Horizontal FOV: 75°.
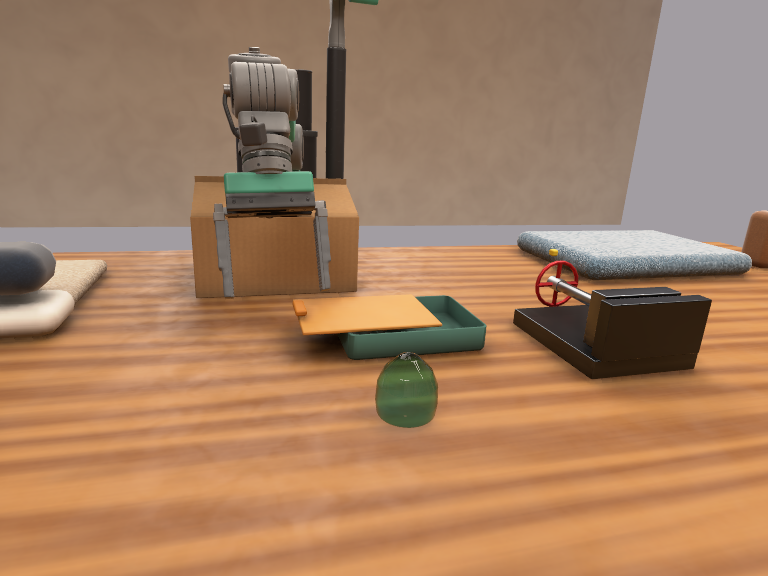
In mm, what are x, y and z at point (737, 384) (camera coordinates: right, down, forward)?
(412, 112, 578)

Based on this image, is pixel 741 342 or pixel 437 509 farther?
pixel 741 342

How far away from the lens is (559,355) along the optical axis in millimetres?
628

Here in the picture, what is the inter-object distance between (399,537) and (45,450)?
0.298 meters

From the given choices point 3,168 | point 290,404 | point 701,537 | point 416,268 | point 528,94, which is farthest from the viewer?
point 528,94

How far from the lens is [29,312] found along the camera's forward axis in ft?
1.966

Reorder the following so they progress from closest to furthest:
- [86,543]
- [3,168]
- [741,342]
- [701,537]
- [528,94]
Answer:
[86,543]
[701,537]
[741,342]
[3,168]
[528,94]

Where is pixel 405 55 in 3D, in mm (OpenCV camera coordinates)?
(230, -2482, 5295)

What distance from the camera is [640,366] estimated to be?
0.585 meters

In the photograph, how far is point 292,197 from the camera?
63.8 cm

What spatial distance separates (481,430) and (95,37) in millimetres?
5453

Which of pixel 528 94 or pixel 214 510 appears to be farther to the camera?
pixel 528 94

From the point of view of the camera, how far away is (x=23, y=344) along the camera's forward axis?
594mm

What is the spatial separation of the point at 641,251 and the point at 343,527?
0.928 m

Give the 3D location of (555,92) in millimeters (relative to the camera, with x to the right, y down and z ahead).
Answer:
(2031, -2316, 5875)

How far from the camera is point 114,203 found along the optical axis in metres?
4.968

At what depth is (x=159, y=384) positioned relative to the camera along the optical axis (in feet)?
1.697

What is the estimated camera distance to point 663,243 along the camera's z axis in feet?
3.721

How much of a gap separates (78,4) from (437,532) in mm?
5611

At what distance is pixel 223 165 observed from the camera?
202.16 inches

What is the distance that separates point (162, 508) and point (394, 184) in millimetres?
5505

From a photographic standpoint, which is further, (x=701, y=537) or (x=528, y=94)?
(x=528, y=94)

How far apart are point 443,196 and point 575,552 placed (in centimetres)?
572.7
